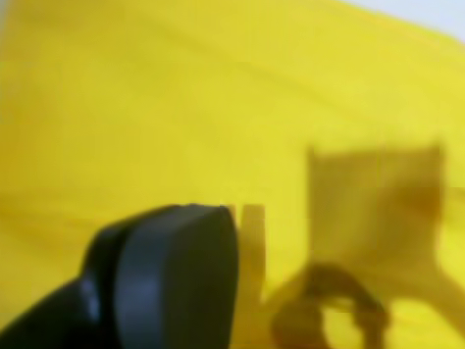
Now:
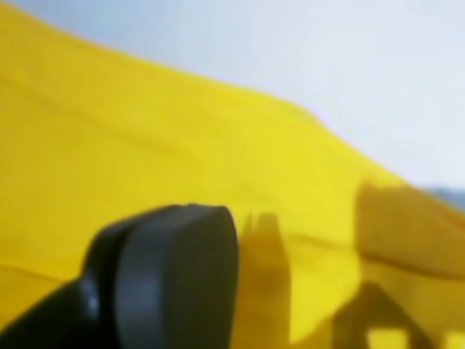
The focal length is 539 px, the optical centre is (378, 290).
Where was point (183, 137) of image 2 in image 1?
[301, 64]
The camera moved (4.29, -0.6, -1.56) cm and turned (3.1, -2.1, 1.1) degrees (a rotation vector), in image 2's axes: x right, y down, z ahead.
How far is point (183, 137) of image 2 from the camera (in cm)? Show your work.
Same point in image 1: (301, 64)
Lens distortion: small
With the camera's turn undone = (301, 64) rotated by (-3.1, 2.1, -1.1) degrees = (319, 100)
Disparity in x = 319 - 183 = 136 px
Pixels from centre = 319 - 378 = -59 px
Depth = (focal length * move right - pixels from centre * move ahead) / disparity = (539 * 4.29 - (-59) * (-1.56)) / 136 = (2312.31 - 92.04) / 136 = 2220.27 / 136 = 16.3 cm
